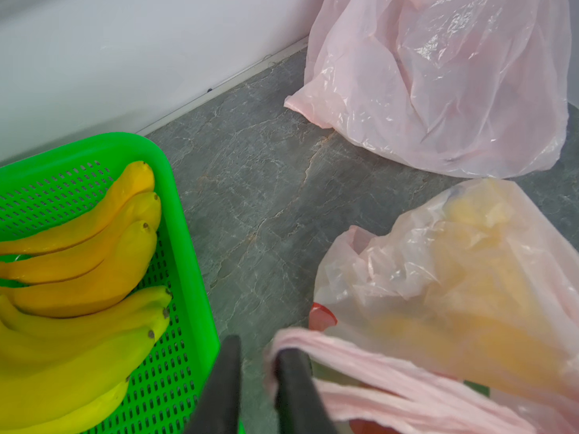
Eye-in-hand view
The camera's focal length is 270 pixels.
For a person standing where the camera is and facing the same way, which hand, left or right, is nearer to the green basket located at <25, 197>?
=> left
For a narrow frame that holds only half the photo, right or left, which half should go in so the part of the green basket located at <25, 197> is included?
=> left
